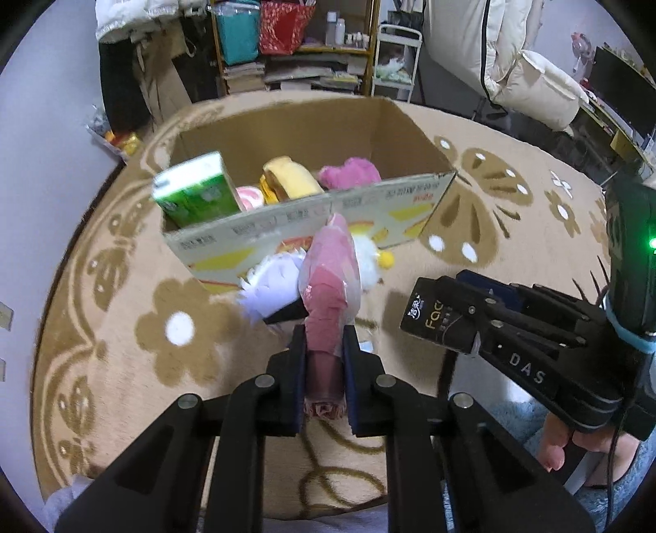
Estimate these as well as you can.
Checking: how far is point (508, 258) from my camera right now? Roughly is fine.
about 28 cm

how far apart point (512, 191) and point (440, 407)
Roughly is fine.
about 45 cm

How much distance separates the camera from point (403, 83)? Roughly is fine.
about 87 cm

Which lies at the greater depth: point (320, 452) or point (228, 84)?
point (228, 84)

